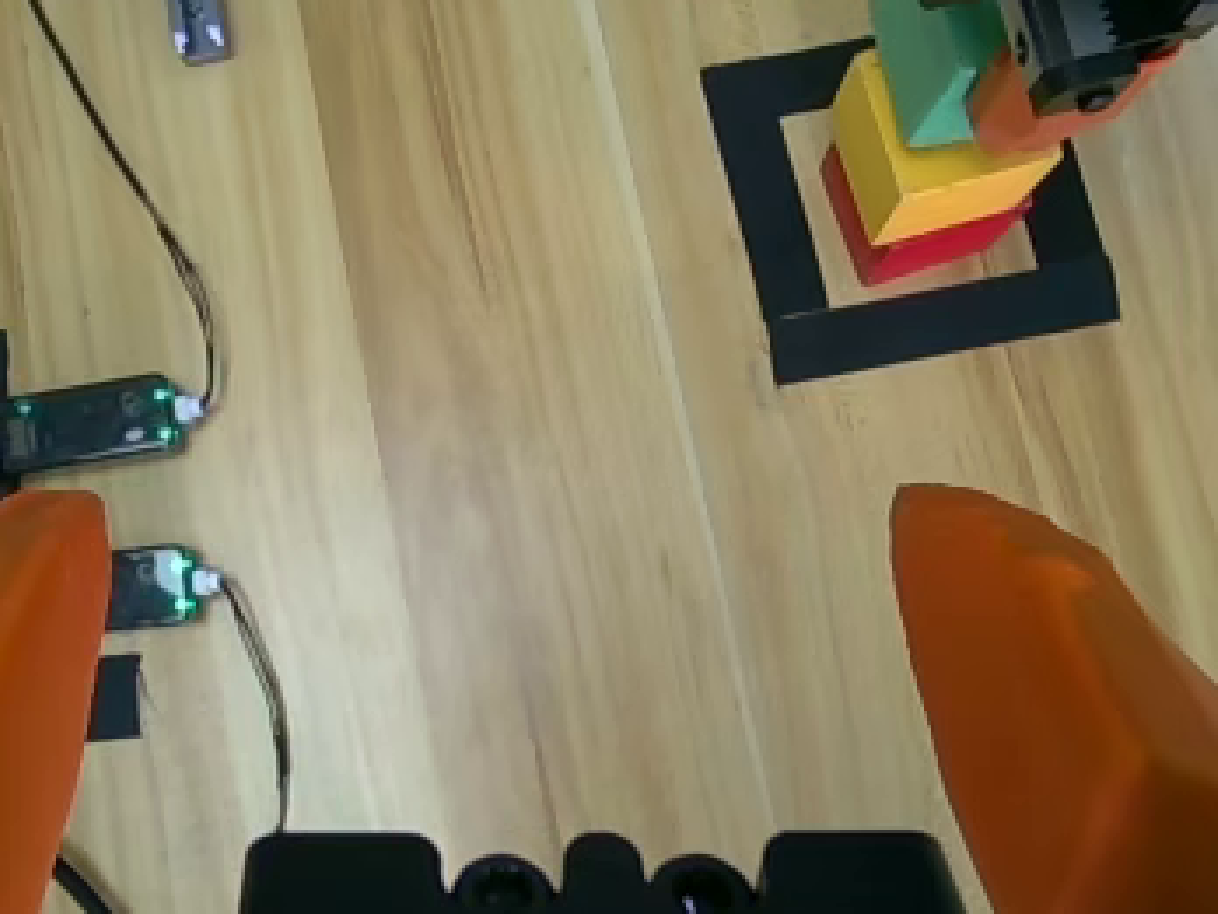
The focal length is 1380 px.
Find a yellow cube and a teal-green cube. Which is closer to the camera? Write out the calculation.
Yellow cube: at (932, 187), depth ≈ 33.0 cm
Teal-green cube: at (932, 54), depth ≈ 29.3 cm
Compare the depths: 29.3 < 33.0
Closer: teal-green cube
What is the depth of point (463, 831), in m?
0.394
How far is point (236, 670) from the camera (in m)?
0.407
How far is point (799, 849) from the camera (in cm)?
8.3
